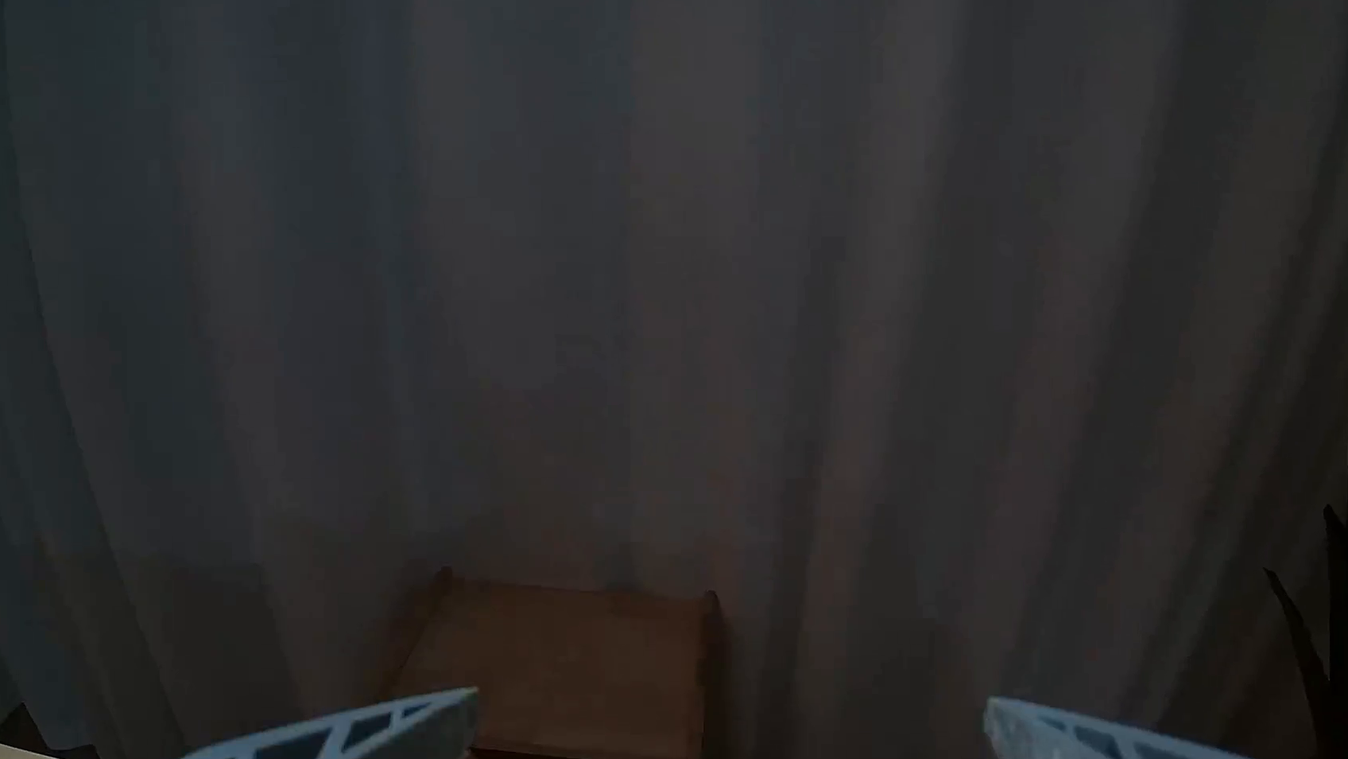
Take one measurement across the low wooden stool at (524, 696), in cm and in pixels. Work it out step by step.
Physical size ≈ 38.6 cm
Endpoints: (393, 680), (704, 719)
Size in pixels = √((704 - 393)² + (719 - 680)²) = 313 px
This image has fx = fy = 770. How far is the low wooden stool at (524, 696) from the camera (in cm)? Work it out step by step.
Distance = focal length × physical size / size in pixels = 770 × 38.6 / 313 = 95.0 cm
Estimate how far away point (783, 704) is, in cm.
110.8
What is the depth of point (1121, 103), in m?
0.675
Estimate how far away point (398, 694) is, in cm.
90.5
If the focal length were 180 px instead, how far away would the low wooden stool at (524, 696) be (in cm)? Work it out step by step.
Distance = focal length × physical size / size in pixels = 180 × 38.6 / 313 = 22.2 cm
